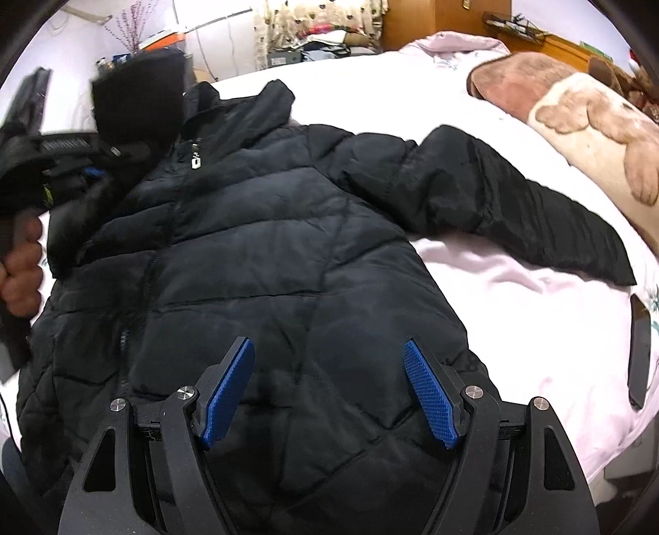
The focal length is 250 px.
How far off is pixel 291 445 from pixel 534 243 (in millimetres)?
262

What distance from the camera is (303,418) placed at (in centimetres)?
11.3

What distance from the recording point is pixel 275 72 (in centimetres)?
74.8

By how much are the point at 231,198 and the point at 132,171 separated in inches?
4.18

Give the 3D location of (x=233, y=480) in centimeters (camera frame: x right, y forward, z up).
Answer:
(-5.0, 9.4, -10.8)

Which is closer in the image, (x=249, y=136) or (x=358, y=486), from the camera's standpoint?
(x=358, y=486)

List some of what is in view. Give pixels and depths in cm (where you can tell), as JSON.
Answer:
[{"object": "sleeve cuff", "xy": [137, 103]}, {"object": "black quilted hooded jacket", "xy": [280, 263], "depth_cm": 18.0}, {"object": "pink bed", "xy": [515, 296], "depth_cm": 17.6}, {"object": "dark phone", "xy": [639, 354]}]

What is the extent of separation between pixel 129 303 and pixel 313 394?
0.176 meters

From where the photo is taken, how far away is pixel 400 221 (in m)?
0.215

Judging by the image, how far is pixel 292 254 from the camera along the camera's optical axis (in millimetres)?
184

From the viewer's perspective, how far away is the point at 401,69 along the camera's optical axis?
617mm

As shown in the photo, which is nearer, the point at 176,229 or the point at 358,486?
the point at 358,486

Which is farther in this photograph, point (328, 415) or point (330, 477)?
point (328, 415)

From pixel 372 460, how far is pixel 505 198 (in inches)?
9.23

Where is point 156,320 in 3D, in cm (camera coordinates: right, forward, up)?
(-12.9, 15.7, -3.4)

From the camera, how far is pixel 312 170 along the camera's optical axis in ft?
0.811

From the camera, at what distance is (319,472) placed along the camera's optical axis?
0.308 feet

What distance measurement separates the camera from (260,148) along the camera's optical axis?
0.286m
